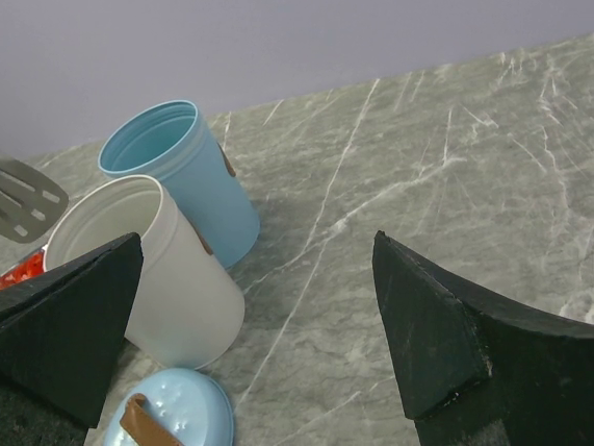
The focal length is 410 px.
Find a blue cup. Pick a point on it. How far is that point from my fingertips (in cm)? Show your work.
Where the fingertips would meet: at (254, 244), depth ≈ 14.9 cm
Blue cup: at (178, 170), depth ≈ 36.8 cm
Ahead = object depth − fingertip depth = 36.8 − 14.9 = 21.9 cm
Right of the fingertips ≈ -7.6 cm
Down from the fingertips ≈ -3.9 cm
Straight-line distance = √(ahead² + right² + down²) = √(21.9² + (-7.6)² + (-3.9)²) = 23.5 cm
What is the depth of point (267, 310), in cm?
38.8
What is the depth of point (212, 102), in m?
0.686
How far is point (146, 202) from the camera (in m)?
0.362
